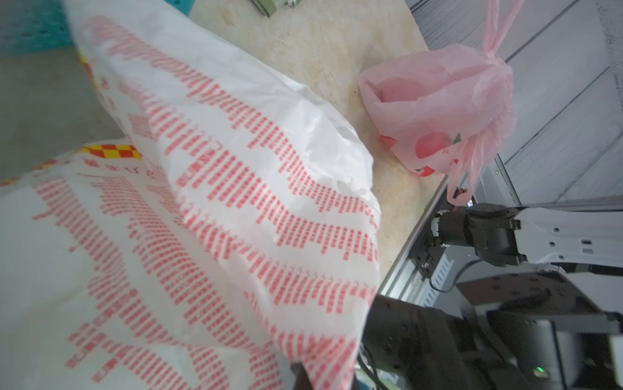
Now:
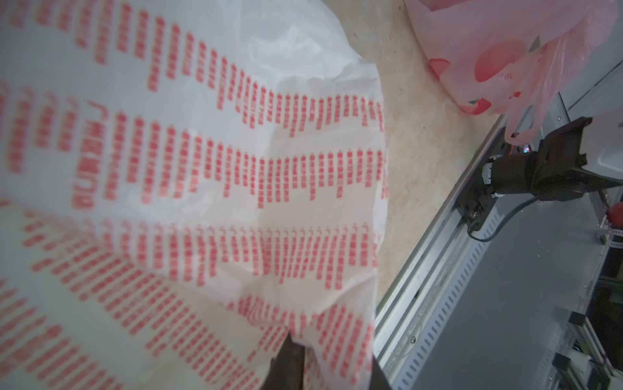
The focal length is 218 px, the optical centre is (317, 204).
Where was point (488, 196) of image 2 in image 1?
[437, 246]
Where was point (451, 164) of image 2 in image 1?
[404, 220]
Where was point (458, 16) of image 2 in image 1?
[399, 110]
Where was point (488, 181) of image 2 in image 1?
[436, 234]
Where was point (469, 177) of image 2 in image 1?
[420, 231]
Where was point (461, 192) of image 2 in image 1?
[414, 245]
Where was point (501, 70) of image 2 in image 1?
[436, 151]
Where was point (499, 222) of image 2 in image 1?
[450, 269]
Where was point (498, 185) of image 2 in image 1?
[445, 237]
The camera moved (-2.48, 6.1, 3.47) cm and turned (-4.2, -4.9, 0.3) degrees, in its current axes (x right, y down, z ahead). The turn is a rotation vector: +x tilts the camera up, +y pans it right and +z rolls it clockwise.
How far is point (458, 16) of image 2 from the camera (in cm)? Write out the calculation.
In image 1: (399, 110)
Lens distortion: small, but non-square pixels can throw off triangulation
Estimated depth ≈ 26.3 cm
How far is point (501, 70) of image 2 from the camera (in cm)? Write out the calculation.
In image 1: (436, 151)
Lens distortion: small, but non-square pixels can throw off triangulation
Estimated depth ≈ 27.9 cm
